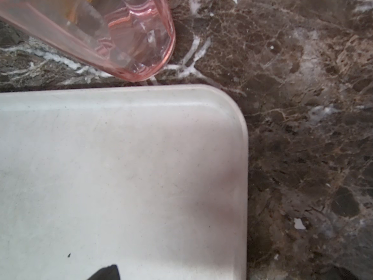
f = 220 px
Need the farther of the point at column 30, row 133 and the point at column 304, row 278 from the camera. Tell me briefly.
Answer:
The point at column 30, row 133.
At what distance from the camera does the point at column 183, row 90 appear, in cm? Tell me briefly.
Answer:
Roughly 15.2 cm from the viewpoint.
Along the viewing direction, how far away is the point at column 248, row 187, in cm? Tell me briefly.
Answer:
Depth: 13.8 cm.
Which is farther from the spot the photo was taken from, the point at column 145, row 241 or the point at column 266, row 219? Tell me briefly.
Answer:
That would be the point at column 145, row 241.
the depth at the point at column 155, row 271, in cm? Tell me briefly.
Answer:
Close to 14.7 cm.
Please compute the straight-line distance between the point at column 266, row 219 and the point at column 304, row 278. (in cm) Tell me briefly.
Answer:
The distance is about 4.0 cm.
